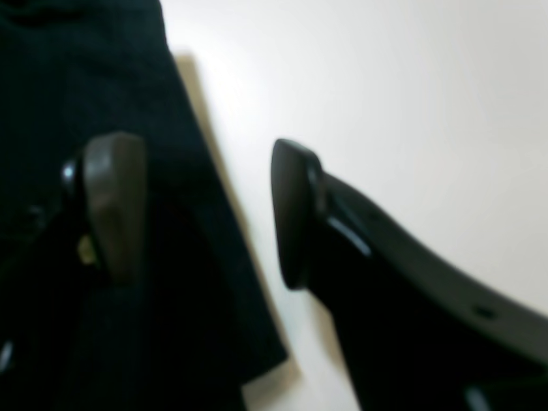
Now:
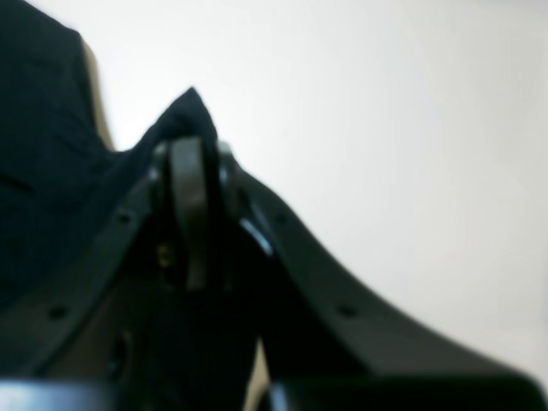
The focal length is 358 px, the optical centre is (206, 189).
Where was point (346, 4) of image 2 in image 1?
out of view
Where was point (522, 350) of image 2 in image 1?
out of view
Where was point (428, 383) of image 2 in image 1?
on the gripper
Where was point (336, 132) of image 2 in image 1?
out of view
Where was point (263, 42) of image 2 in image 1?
out of view
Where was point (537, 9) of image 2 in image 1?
out of view
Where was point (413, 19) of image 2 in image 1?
out of view
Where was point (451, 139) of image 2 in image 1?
out of view
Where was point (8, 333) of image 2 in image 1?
on the gripper
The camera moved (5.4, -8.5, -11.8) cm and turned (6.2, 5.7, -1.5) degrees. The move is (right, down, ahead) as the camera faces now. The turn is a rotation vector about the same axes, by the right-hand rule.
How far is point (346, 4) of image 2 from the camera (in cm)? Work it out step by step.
Same point in image 1: out of view, so can't triangulate
Depth by eye ≈ 34.1 cm
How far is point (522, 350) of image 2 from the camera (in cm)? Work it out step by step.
Same point in image 1: out of view, so can't triangulate
Depth by eye ≈ 23.2 cm
